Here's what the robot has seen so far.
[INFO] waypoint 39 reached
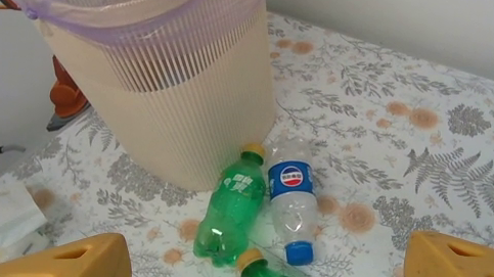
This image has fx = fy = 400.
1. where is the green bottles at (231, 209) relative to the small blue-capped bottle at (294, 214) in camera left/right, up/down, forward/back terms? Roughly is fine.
7 cm to the left, 0 cm up, 1 cm forward.
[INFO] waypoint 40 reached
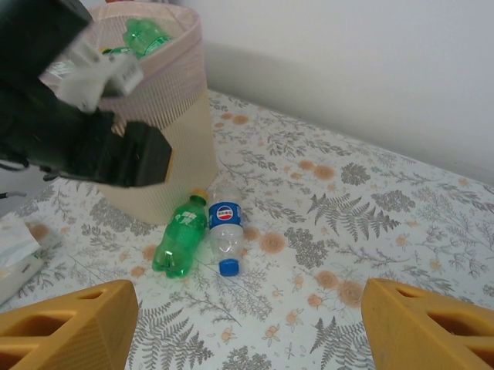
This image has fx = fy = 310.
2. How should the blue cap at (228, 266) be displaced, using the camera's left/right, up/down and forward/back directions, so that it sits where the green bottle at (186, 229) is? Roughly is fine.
7 cm to the left, 5 cm up, 2 cm forward.
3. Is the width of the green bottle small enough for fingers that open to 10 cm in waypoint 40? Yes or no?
Yes.
